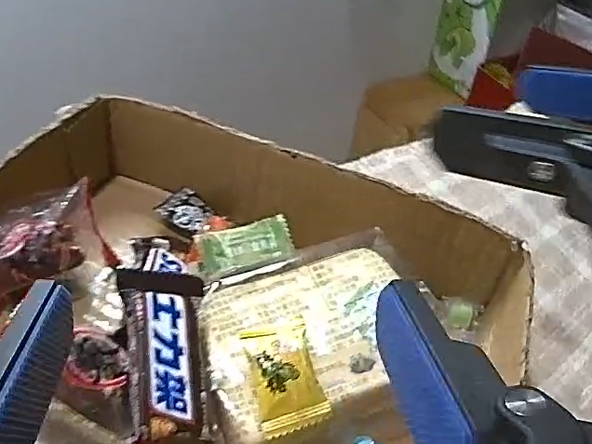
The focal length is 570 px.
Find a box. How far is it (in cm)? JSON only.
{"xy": [134, 149], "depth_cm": 34.8}
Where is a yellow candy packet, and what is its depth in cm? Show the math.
Pixel: (289, 393)
Edges: (251, 386), (314, 370)
Span in the image = √((314 − 251)² + (386 − 370)²) = 65 px
True span ≈ 2.5 cm
Distance = focal length × true span ÷ span in the image = 570 × 2.5 ÷ 65 = 21.9 cm
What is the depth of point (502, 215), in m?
0.357
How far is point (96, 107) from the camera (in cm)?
32.9
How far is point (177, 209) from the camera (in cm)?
32.4
